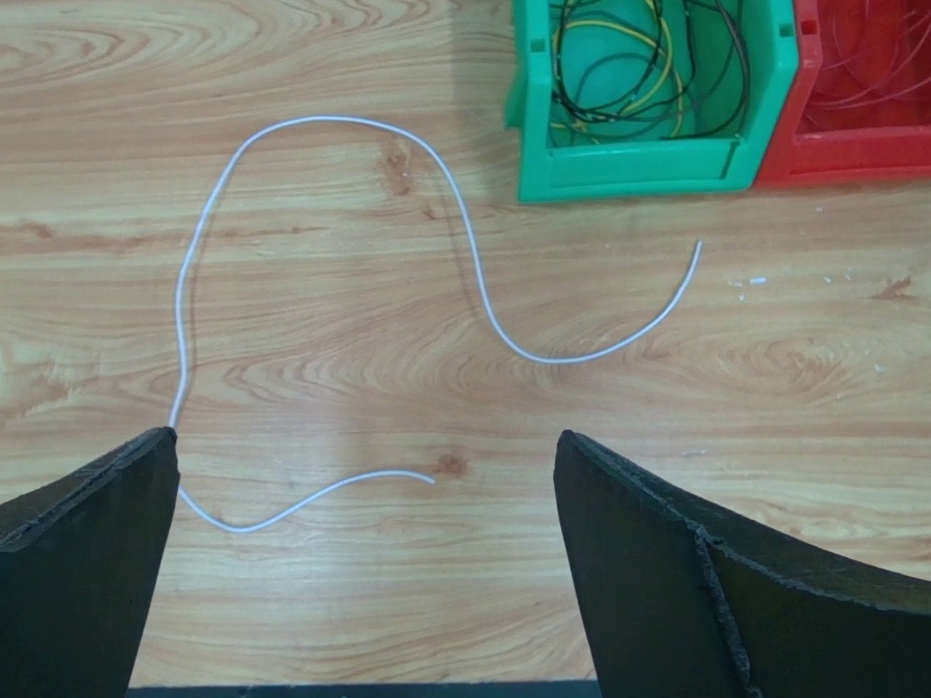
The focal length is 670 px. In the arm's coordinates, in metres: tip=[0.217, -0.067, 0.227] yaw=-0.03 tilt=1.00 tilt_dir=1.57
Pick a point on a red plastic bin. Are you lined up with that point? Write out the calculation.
Red plastic bin: at (904, 99)
Where the gripper would land if lowered straight down: (386, 451)
Offset right in the picture ≈ 0.286 m
Offset up in the picture ≈ 0.197 m
Picture right, in the arm's axes = (cos(yaw), sin(yaw)) = (cos(-0.03), sin(-0.03)) = (1.000, -0.030)
Picture up, in the arm's axes = (-sin(yaw), cos(yaw)) = (0.030, 1.000)
Move = offset right × picture right + offset up × picture up = 0.286 × (1.000, -0.030) + 0.197 × (0.030, 1.000) = (0.292, 0.188) m
Target = tip + move = (0.217, -0.067) + (0.292, 0.188) = (0.509, 0.121) m
Length of the move = √(0.292² + 0.188²) = 0.347 m
Lined up (within 0.02 m)? 0.347 ≥ 0.02, so no
